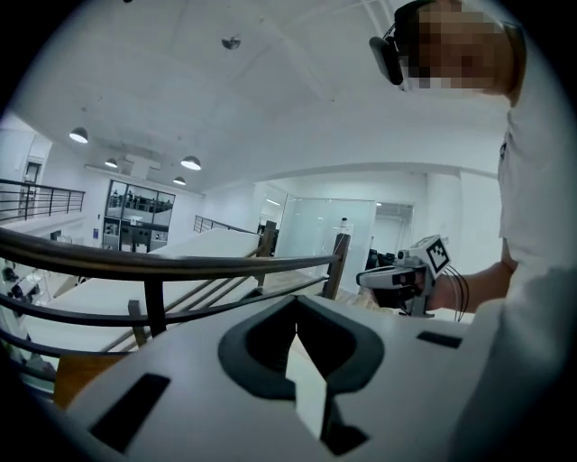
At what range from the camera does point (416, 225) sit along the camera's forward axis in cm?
226.8

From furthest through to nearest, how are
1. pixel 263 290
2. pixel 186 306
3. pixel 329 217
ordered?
1. pixel 329 217
2. pixel 263 290
3. pixel 186 306

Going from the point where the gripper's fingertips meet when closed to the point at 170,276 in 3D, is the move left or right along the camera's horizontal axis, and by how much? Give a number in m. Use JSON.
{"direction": "left", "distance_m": 0.369}

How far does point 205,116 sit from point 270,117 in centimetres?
163.4

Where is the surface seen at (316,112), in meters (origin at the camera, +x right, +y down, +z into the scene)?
(0.513, -2.138, 1.993)

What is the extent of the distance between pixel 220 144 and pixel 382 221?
6.933 meters

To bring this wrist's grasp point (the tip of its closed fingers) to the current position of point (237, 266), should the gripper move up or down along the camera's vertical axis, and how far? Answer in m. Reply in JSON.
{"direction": "down", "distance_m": 0.092}

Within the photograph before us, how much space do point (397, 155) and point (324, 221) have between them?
8.838ft

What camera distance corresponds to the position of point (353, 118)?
157.4 cm

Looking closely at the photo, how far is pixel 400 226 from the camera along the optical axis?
482.7cm

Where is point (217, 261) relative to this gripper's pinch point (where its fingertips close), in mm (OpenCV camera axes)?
(-266, 60, 348)

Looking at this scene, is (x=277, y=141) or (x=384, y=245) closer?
(x=277, y=141)

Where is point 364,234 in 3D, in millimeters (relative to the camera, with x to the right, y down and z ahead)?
(1848, 101, 3064)

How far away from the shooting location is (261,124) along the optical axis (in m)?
2.734

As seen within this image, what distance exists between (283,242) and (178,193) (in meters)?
5.628

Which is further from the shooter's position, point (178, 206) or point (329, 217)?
point (178, 206)

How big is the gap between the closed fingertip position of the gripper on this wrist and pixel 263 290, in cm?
266.4

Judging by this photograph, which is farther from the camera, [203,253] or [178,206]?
[178,206]

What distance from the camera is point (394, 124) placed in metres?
1.223

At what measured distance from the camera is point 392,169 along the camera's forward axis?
1.359 meters

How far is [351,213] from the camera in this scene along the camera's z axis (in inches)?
132.40

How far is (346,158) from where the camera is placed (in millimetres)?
1615

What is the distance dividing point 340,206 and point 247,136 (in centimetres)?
317.7

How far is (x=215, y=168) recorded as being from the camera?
179.12 inches

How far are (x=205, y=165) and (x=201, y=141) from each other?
63.78 inches

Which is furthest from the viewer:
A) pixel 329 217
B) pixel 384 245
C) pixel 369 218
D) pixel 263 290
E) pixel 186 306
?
pixel 384 245

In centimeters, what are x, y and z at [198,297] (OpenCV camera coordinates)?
(-129.5, 97.3, 164.2)
